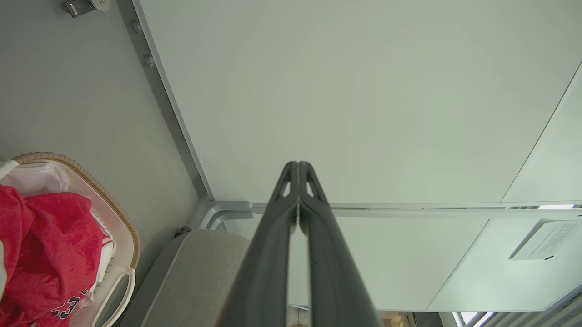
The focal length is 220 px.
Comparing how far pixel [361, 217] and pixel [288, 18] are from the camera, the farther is pixel [361, 217].
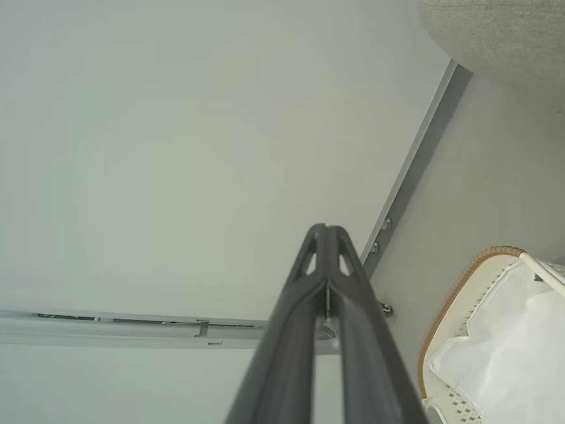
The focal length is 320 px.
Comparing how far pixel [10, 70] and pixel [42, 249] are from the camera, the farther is pixel [42, 249].
